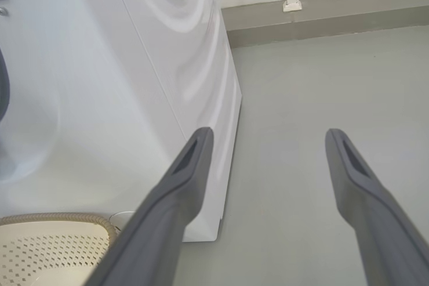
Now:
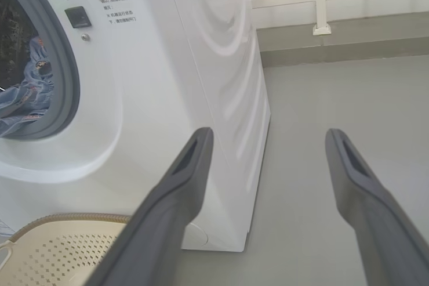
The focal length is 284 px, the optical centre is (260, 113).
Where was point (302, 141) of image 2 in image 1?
[275, 122]
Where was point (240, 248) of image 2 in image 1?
[212, 237]
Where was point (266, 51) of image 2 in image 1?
[233, 30]
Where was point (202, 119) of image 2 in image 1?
[155, 103]
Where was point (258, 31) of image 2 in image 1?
[225, 9]
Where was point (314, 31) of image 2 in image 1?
[284, 8]
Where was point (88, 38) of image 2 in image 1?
[6, 12]
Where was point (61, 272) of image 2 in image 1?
[21, 278]
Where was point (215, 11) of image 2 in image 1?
out of view
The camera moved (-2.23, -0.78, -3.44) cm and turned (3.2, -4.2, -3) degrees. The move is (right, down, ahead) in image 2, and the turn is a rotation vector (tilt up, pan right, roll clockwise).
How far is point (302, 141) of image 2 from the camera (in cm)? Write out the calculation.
Same point in image 1: (275, 122)
Lens distortion: small
With the camera's turn undone = (275, 122) rotated by (-3.2, 4.2, 3) degrees = (295, 139)
Disparity in x = 295 - 302 = -7 px, too small to triangulate
Depth ~ 79.0 cm
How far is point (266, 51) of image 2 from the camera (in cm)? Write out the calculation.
Same point in image 1: (233, 30)
Lens distortion: small
With the camera's turn undone = (233, 30) rotated by (-3.2, 4.2, 3) degrees = (258, 46)
Disparity in x = 258 - 266 = -8 px, too small to triangulate
Depth ~ 115.6 cm
